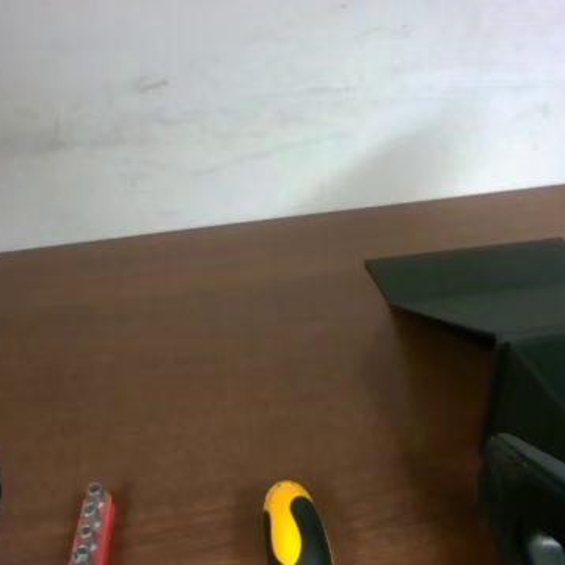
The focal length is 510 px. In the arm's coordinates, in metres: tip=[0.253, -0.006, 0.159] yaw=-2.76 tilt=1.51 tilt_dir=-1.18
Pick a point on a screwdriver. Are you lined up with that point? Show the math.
Screwdriver: pixel (297, 542)
Where the gripper would land if lowered vertically: below the picture
Offset right in the picture ≈ 0.013 m
Offset up in the picture ≈ 0.079 m
Picture right, in the arm's axes = (cos(yaw), sin(yaw)) = (cos(-2.76), sin(-2.76)) = (-0.928, -0.372)
Picture up, in the arm's axes = (-sin(yaw), cos(yaw)) = (0.372, -0.928)
Move = offset right * picture right + offset up * picture up = 0.013 * (-0.928, -0.372) + 0.079 * (0.372, -0.928) = (0.017, -0.078) m
Target = tip + move = (0.253, -0.006) + (0.017, -0.078) = (0.270, -0.084) m
Distance to move = sqrt(0.017^2 + (-0.078)^2) = 0.080 m
Lined up (within 0.02 m)? 0.080 >= 0.02, so no
